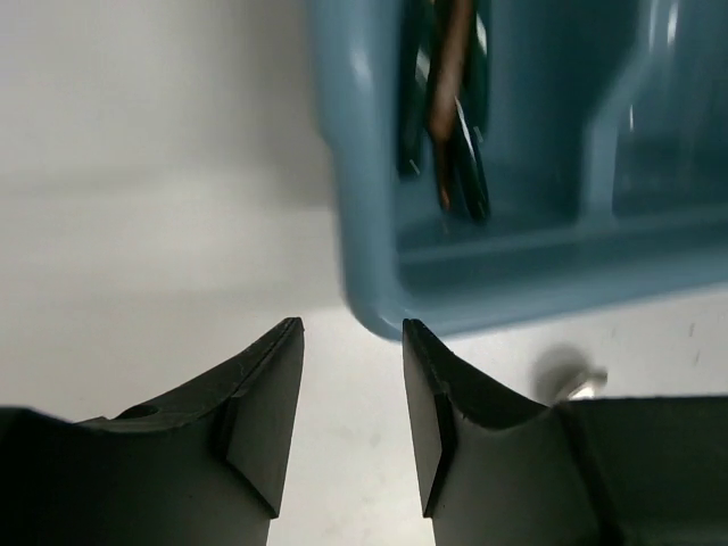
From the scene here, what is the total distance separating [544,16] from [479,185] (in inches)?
3.53

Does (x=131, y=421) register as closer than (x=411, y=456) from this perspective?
Yes

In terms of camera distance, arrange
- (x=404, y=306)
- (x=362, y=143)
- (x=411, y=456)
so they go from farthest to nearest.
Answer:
(x=411, y=456) > (x=404, y=306) > (x=362, y=143)

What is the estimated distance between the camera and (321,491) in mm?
304

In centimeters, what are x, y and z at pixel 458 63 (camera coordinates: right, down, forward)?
(4.5, -10.7, 22.0)

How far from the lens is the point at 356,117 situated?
0.488ft

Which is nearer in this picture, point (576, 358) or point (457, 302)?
point (457, 302)

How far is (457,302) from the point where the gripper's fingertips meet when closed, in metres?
0.053

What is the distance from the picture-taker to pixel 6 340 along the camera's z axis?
9.12 inches

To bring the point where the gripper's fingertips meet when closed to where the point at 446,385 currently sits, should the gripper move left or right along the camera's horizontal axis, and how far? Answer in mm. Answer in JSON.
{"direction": "right", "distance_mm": 21}

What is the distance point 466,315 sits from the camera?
0.180 meters

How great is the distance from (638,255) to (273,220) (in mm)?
184

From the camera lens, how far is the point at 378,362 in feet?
0.931

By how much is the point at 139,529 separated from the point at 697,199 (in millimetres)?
321

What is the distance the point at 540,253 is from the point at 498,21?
0.409 ft

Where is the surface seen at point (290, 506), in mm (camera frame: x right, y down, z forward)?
(-52, 155, 301)

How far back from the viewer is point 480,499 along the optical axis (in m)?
0.059

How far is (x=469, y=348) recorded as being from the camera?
11.65 inches

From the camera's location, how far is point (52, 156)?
0.212m

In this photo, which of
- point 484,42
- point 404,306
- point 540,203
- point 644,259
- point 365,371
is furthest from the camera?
point 365,371

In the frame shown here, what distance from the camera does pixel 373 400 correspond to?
0.955 ft

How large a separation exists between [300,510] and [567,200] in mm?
260

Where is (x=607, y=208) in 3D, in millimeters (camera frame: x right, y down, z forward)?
(122, -36, 224)

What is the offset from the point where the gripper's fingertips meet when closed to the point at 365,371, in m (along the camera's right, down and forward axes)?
(0.005, 0.042, 0.134)

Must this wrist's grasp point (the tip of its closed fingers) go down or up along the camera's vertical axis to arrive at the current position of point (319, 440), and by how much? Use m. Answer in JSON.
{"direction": "down", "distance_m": 0.090}

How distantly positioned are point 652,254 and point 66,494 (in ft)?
0.774
